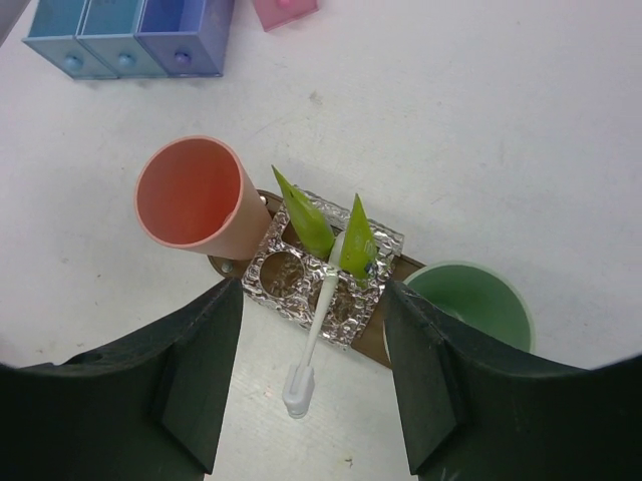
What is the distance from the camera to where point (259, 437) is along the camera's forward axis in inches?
15.29

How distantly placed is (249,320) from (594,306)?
0.335 meters

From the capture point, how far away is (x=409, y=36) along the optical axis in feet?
1.510

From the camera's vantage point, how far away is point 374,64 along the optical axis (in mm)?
460

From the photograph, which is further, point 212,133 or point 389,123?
point 212,133

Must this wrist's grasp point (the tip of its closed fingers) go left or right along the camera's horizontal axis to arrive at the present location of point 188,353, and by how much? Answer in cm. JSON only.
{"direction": "left", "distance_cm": 2.7}

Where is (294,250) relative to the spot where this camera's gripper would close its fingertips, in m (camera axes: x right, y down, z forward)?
(-0.016, -0.010, 0.164)

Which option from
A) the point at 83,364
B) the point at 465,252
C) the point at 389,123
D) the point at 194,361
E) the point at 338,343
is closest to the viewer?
the point at 83,364

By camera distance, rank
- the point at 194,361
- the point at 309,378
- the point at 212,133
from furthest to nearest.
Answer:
1. the point at 212,133
2. the point at 309,378
3. the point at 194,361

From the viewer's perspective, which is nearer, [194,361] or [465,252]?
[194,361]

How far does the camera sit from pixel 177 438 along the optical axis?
0.082m

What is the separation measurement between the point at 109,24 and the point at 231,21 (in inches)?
5.94

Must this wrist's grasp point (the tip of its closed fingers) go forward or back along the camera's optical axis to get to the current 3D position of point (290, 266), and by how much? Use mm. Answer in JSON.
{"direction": "forward", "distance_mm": 164}

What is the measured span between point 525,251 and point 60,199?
54.3 centimetres

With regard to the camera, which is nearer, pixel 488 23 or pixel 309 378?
pixel 309 378

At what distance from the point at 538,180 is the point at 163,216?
0.360 metres

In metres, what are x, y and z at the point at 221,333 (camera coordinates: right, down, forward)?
(-0.029, 0.028, 0.119)

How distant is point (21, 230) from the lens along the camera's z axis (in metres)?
0.494

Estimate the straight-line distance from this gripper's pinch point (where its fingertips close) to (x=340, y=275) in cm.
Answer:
15.7

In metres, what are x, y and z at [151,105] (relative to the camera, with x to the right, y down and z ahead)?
(-0.214, -0.171, 0.502)

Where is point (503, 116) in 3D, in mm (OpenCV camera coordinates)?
(197, -131, 419)

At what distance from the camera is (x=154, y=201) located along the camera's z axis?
0.312 meters

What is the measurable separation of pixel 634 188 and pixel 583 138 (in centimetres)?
6.8

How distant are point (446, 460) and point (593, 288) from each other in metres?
0.368

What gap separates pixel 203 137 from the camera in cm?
29.6

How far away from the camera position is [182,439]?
0.085 metres

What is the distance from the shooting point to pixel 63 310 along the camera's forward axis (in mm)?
459
